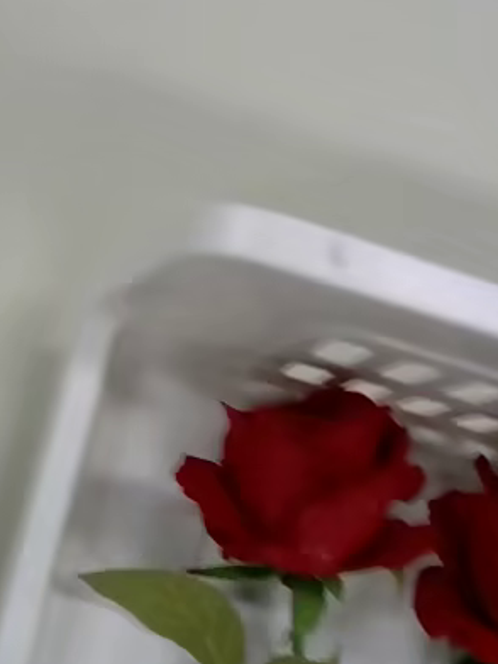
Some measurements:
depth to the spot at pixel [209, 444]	27.1 centimetres
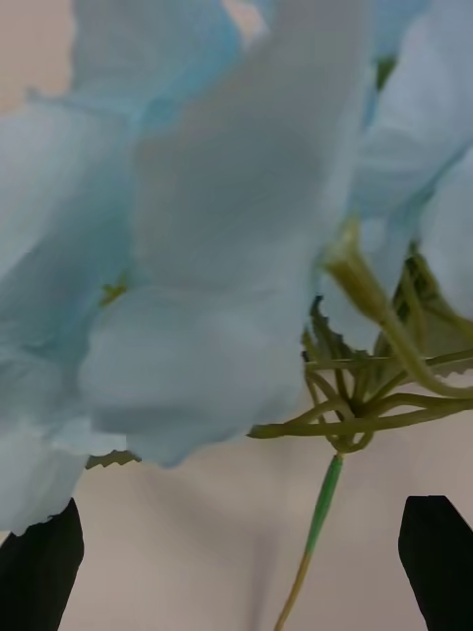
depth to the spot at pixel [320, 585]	16.1 centimetres
